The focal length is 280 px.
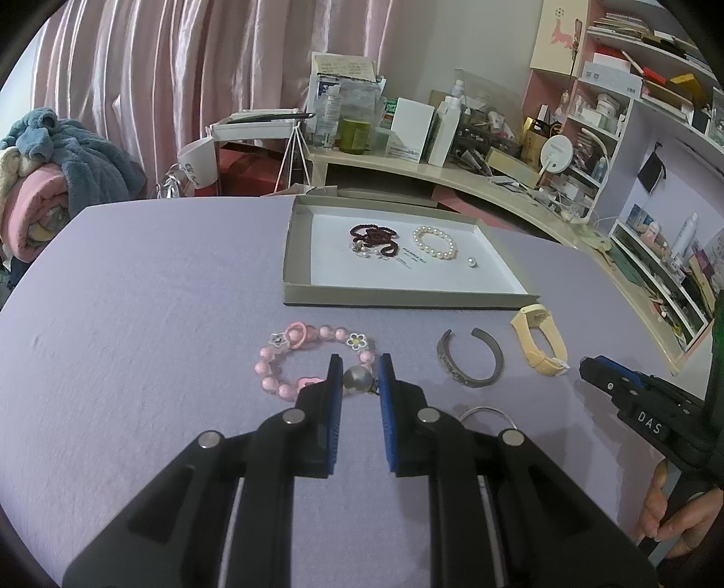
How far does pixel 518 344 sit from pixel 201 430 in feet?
1.010

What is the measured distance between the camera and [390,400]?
8.2 cm

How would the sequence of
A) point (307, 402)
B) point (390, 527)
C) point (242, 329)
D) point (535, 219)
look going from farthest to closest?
point (535, 219) > point (242, 329) > point (390, 527) > point (307, 402)

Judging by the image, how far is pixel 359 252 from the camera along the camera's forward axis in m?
0.332

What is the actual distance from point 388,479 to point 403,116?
83.0 centimetres

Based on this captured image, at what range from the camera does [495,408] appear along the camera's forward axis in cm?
20.4

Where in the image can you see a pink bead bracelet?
[269,358]

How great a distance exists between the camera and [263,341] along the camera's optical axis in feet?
0.718

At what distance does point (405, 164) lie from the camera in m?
0.723

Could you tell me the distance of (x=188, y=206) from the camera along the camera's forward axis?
1.181ft

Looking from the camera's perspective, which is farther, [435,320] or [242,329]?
[435,320]

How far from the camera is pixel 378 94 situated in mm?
641

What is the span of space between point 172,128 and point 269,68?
42.0 centimetres

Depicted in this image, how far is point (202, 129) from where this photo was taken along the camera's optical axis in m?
0.746

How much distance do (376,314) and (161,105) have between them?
107.8 cm

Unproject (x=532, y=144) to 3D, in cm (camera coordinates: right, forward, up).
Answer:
(71.7, 87.1, 62.9)

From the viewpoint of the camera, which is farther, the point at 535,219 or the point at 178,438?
the point at 535,219

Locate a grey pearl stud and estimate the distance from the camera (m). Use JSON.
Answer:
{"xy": [356, 379], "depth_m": 0.123}

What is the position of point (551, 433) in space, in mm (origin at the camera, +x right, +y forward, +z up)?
(177, 189, -128)
